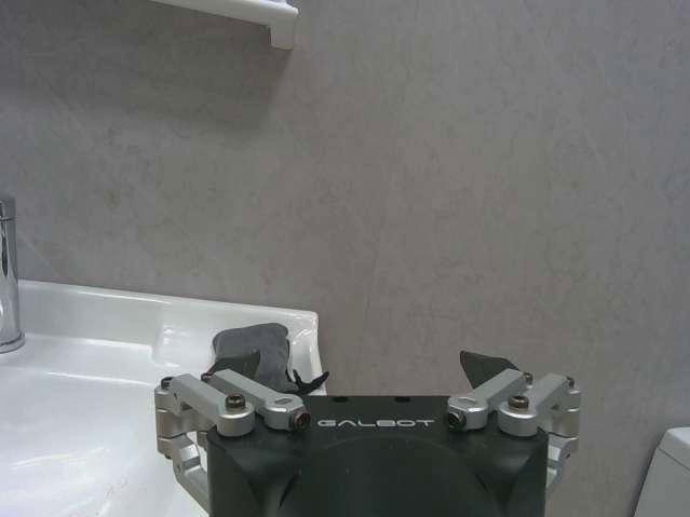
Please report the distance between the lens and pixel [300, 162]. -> 0.602 meters
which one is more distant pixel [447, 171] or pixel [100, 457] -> Pixel [447, 171]
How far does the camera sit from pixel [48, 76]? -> 0.531 meters
